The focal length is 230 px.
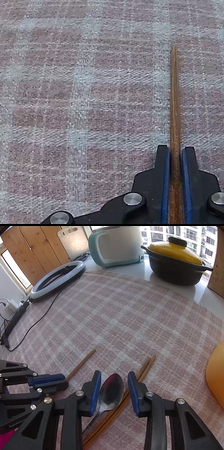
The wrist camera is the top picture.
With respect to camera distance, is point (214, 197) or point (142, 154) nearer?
point (214, 197)

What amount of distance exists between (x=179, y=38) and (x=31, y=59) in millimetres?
102

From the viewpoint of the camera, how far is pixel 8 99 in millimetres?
139

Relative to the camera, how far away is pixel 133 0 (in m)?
0.160

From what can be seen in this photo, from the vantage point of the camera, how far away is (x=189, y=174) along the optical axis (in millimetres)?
94

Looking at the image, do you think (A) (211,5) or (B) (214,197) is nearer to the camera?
(B) (214,197)

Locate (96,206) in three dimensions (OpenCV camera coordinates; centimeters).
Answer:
(-1.1, 5.0, 11.9)

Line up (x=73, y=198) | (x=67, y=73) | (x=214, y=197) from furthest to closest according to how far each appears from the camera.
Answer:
(x=67, y=73)
(x=73, y=198)
(x=214, y=197)

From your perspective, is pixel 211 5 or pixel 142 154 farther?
pixel 211 5

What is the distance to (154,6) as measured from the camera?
158 millimetres

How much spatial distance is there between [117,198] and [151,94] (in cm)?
7.2

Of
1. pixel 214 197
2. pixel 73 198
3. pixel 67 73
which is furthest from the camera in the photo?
pixel 67 73

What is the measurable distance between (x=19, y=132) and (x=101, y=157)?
51 millimetres

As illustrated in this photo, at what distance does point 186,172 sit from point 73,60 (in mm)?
95

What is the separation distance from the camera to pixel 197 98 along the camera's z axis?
13.5 cm

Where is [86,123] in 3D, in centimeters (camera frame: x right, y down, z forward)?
(-1.4, 0.7, 13.2)

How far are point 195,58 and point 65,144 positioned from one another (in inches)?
3.89

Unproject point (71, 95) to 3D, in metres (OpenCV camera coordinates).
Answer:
(-0.024, -0.009, 0.138)

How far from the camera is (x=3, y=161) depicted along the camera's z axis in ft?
0.418

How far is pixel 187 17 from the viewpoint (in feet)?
0.505

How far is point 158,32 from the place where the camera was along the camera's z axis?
150 mm

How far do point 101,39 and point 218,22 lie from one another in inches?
3.49

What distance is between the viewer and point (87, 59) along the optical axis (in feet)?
0.477
